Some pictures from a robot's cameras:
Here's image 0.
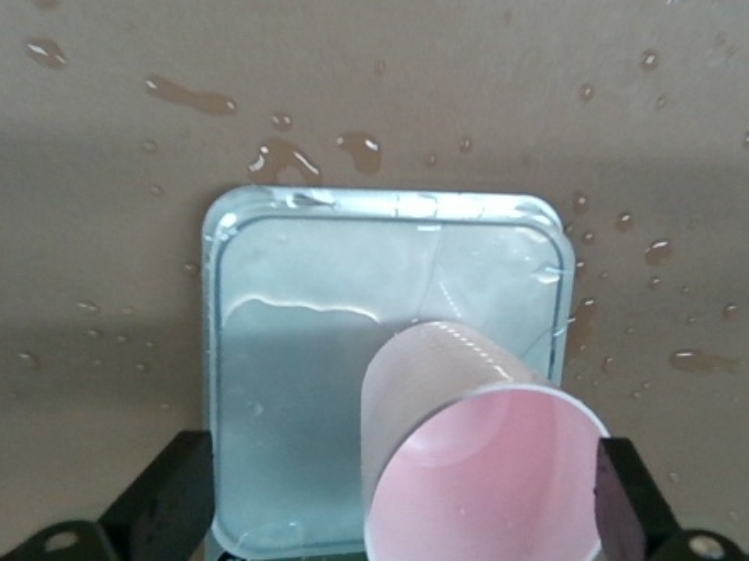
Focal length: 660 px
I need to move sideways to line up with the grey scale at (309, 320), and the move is 0.04m to the left.
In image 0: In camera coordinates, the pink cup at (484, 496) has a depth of 0.23m.
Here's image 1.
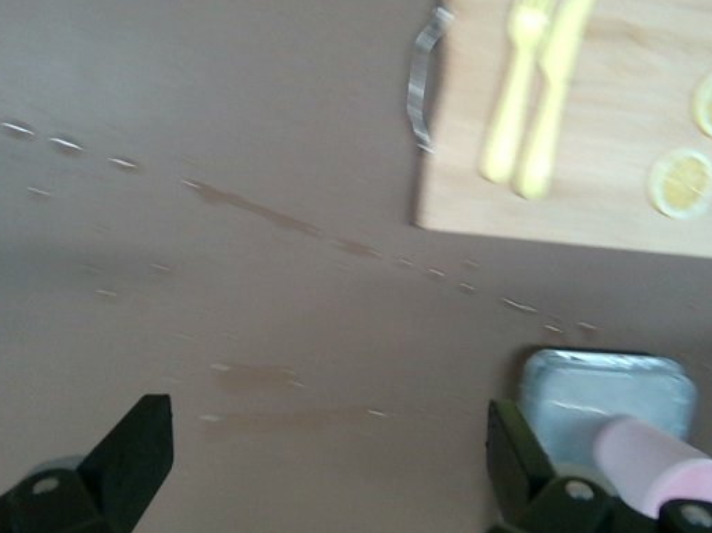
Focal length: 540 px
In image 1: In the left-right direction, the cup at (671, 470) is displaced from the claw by 0.23m to the right.
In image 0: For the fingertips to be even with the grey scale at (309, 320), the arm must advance 0.08m.
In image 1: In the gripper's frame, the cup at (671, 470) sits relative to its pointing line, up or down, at 0.13m down.
